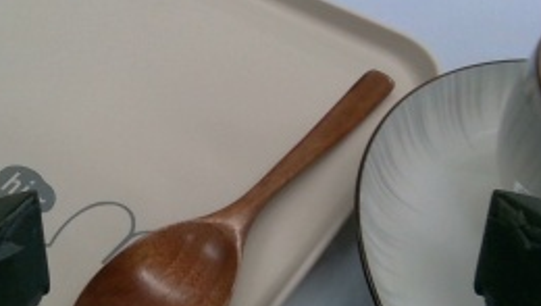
Q: Which is further into the scene, the plate near [438, 202] or the spoon near [177, 284]?
A: The plate
Q: distance camera the spot at pixel [1, 19]
[centimeters] No need to be exact.
A: 25 cm
Q: Please report the distance between the lens and the spot at pixel [298, 244]. [centimeters] No need to be exact.
A: 18 cm
Q: Which is nearer in depth, the spot at pixel [517, 19] or the spot at pixel [333, 248]?
A: The spot at pixel [333, 248]
Q: The spot at pixel [333, 269] is how far from the camera in centimeters? No need to be exact.
A: 17 cm
Q: Which of these two is further from the camera: the spot at pixel [527, 177], the spot at pixel [107, 21]?
A: The spot at pixel [107, 21]
Q: If you measured straight from the plate near [438, 202] to the spoon near [177, 284] with a ruler, what would you get in centimeters? No need to be exact.
A: 11 cm
